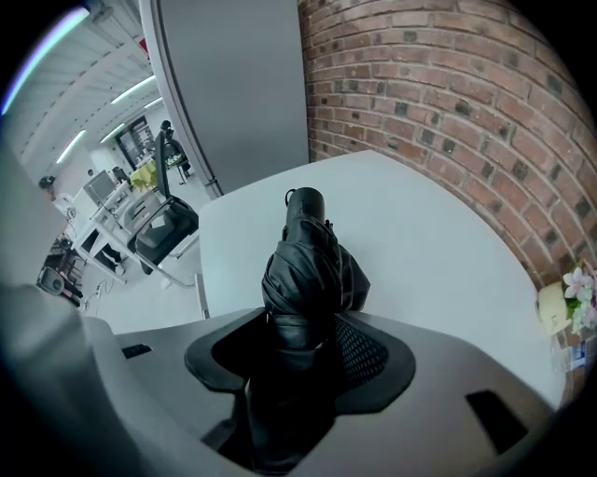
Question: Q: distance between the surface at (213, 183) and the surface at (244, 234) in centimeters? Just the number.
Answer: 46.2

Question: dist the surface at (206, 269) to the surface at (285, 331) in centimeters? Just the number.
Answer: 18.4

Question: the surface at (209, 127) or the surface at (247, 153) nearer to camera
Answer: surface at (209, 127)

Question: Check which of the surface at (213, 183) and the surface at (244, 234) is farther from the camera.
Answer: surface at (213, 183)

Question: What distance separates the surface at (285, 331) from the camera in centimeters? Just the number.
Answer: 8.4

